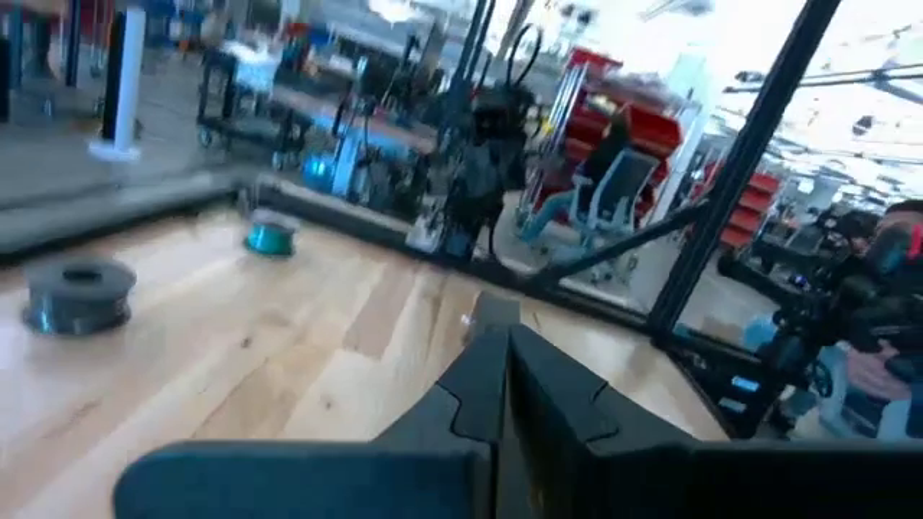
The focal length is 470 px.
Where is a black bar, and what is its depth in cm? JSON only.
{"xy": [684, 216], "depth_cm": 74.1}
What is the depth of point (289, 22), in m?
3.321
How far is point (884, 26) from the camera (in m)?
3.070
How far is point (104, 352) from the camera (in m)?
0.335
